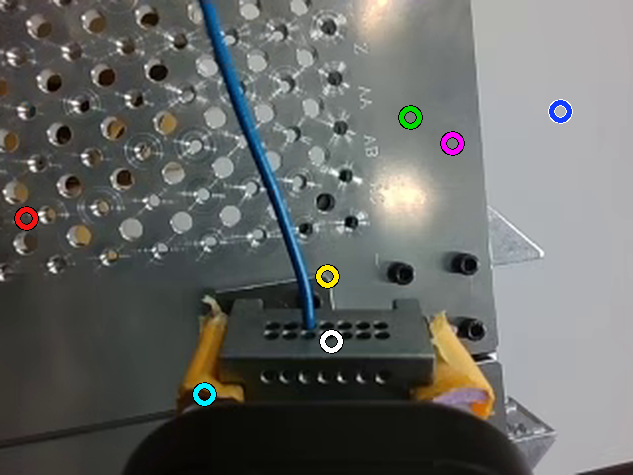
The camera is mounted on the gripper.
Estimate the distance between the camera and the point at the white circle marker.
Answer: approx. 12.2 cm
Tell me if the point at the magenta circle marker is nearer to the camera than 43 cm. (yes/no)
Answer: yes
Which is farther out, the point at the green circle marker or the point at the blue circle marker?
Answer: the point at the blue circle marker
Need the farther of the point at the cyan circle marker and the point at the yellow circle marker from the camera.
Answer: the point at the yellow circle marker
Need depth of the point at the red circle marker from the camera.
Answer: approx. 23.4 cm
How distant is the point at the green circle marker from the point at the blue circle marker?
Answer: approx. 9.6 cm
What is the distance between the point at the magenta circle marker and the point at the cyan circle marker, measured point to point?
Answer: approx. 17.8 cm
